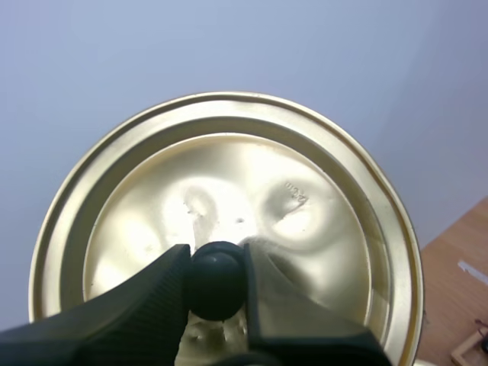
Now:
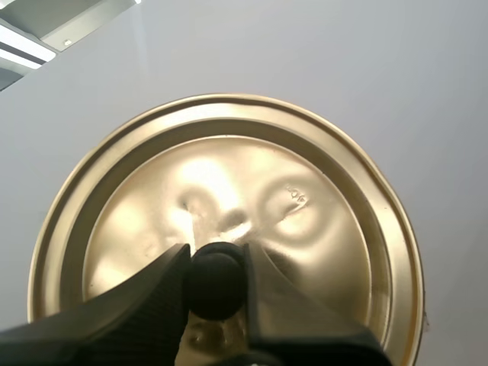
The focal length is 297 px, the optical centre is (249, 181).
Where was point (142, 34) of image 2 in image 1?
out of view
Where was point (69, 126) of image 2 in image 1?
out of view
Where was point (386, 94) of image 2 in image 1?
out of view
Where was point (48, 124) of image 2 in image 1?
out of view
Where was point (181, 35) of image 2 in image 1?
out of view
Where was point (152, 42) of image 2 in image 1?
out of view
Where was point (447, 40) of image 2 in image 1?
out of view
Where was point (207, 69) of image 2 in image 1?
out of view
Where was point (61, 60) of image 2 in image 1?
out of view
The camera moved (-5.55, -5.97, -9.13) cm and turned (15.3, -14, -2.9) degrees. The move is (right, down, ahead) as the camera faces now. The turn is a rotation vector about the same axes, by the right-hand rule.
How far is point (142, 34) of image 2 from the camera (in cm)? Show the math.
Match in image 1: out of view, so can't triangulate
Depth ≈ 29.3 cm
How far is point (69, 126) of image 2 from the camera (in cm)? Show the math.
Match in image 1: out of view, so can't triangulate
Depth ≈ 28.8 cm
